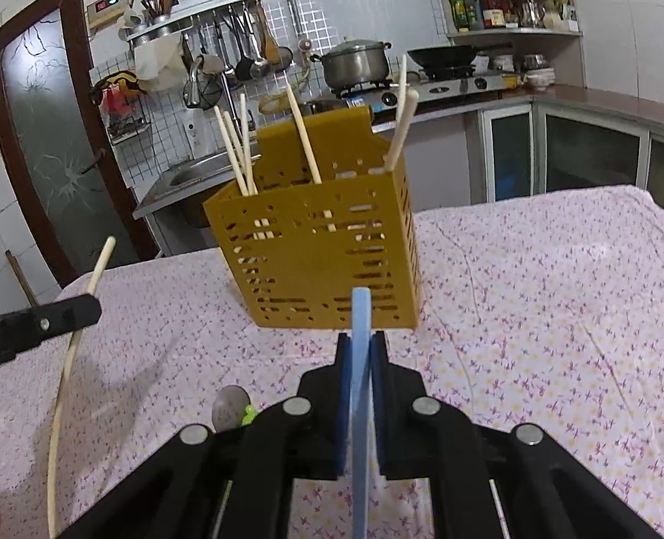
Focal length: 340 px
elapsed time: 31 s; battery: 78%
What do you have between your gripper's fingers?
A light blue stick

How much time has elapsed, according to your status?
31 seconds

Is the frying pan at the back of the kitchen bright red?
No, it's black

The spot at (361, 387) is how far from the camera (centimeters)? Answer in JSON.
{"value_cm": 10.8}

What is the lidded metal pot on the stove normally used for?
It is used for cooking food such as soups or stews.

